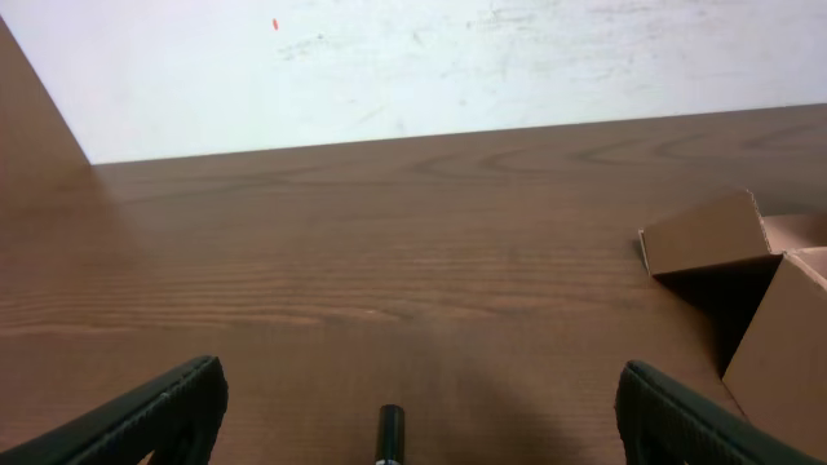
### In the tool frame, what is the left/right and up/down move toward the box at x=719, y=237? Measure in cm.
It's 17.6cm to the right and 3.6cm down in the gripper's frame.

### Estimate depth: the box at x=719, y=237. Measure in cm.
Roughly 24.1cm.

